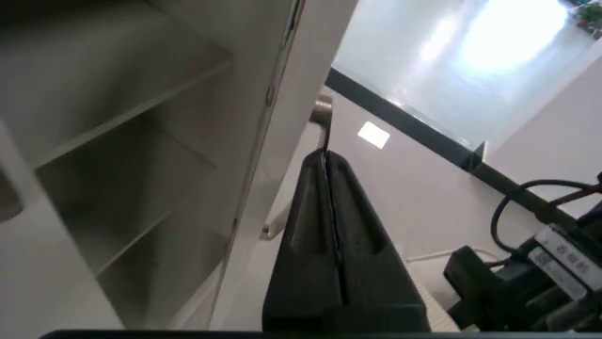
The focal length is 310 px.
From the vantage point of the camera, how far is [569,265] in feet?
0.591

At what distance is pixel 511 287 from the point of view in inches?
9.45

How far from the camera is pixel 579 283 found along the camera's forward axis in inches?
6.87

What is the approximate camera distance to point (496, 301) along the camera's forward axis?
0.238 meters

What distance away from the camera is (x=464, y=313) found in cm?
25.3

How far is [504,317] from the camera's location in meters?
0.233

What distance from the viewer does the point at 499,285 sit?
0.244 metres
